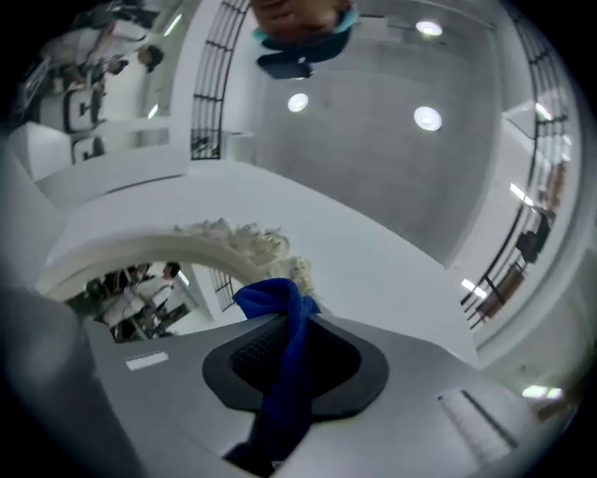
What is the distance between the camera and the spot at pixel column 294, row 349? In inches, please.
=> 3.3 in
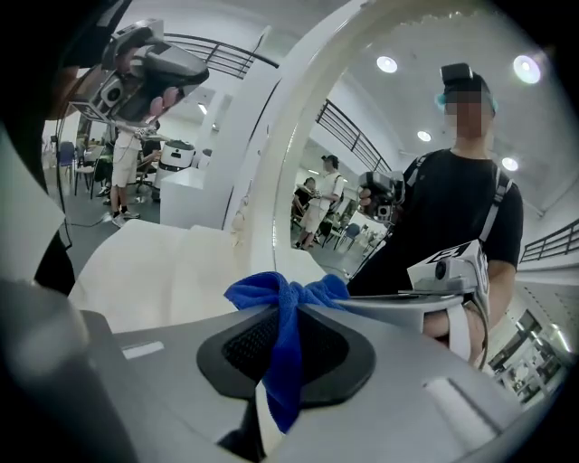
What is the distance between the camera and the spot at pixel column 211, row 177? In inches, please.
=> 39.0 in
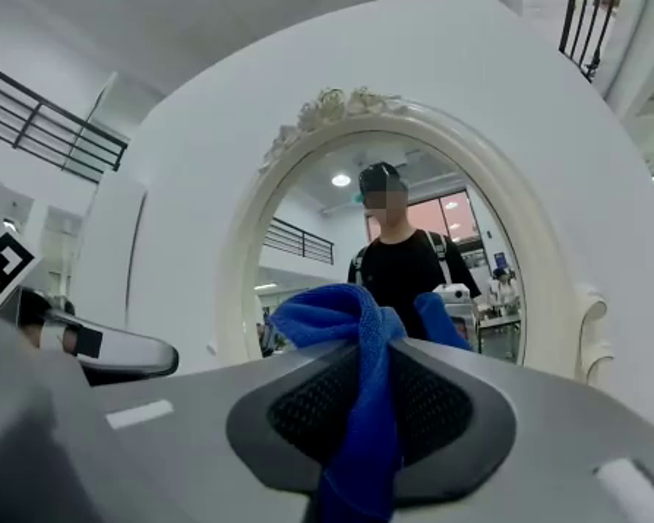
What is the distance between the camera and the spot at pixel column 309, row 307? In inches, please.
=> 4.8 in
